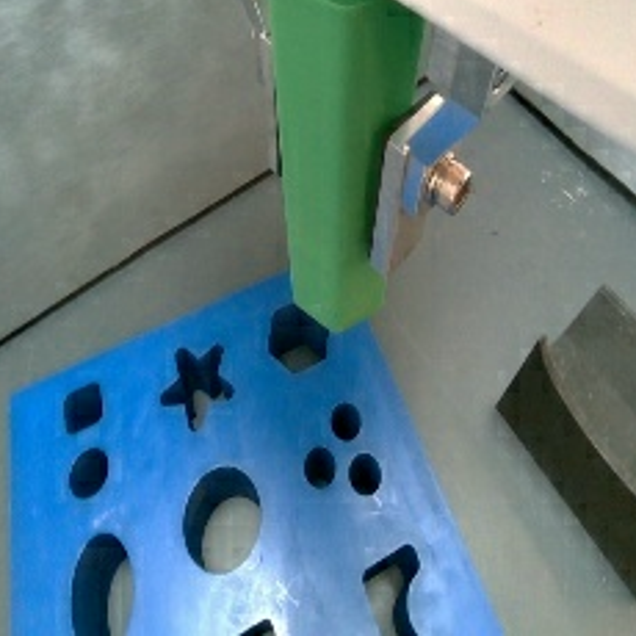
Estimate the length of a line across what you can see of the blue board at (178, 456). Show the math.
Actual span ≈ 24.3 cm
Edge pixels: (12, 456), (421, 456)
Apparent span = 421 − 12 = 409 px
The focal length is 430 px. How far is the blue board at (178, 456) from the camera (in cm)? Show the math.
Distance from the camera = focal length × actual span / apparent span = 430 × 24.3 / 409 = 25.5 cm
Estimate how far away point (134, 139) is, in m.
0.36
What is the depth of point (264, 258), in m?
0.38
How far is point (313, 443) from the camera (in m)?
0.26
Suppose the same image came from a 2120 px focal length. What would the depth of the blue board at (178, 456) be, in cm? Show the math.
Distance from the camera = focal length × actual span / apparent span = 2120 × 24.3 / 409 = 126.0 cm
